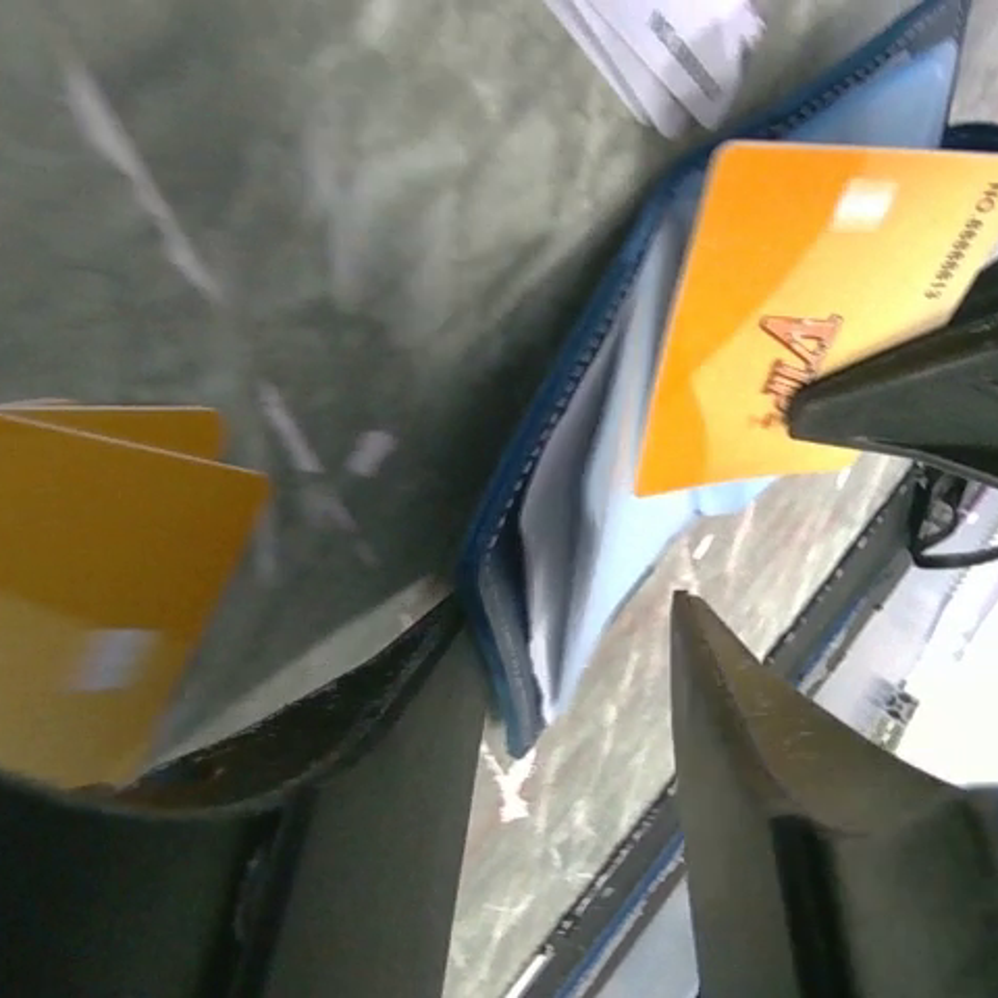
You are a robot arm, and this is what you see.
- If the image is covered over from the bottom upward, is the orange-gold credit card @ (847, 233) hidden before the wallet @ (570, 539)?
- no
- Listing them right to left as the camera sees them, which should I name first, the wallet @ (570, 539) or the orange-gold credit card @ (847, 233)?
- the orange-gold credit card
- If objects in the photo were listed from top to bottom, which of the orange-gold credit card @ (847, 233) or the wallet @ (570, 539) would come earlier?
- the orange-gold credit card
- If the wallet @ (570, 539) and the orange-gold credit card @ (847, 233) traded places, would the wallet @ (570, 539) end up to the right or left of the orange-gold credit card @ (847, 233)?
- right
